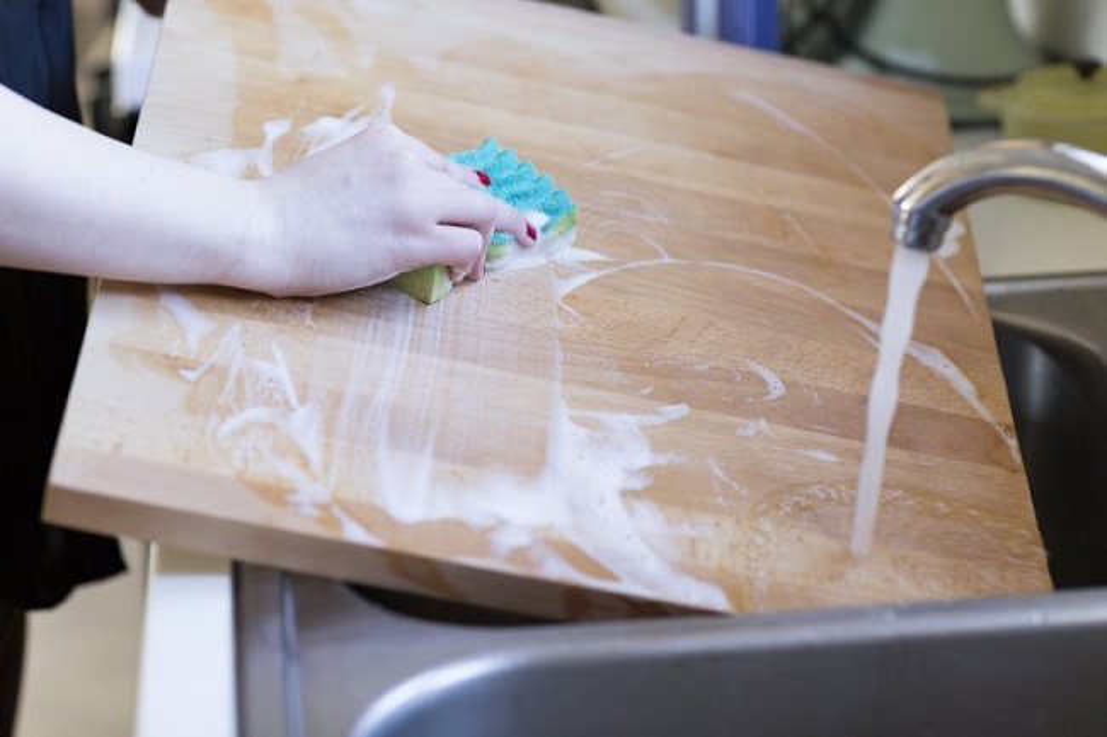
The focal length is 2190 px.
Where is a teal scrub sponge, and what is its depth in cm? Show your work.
Pixel: (521, 198)
Opposite edges: (416, 298), (550, 177)
Size in the image = sqrt((550 - 416)^2 + (298 - 177)^2) = 181 px
True size: about 9.8 cm
Depth = focal length * true size / size in the image = 2190 * 9.8 / 181 = 118.6 cm
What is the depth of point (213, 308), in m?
1.067
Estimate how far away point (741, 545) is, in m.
1.026
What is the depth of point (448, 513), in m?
1.001
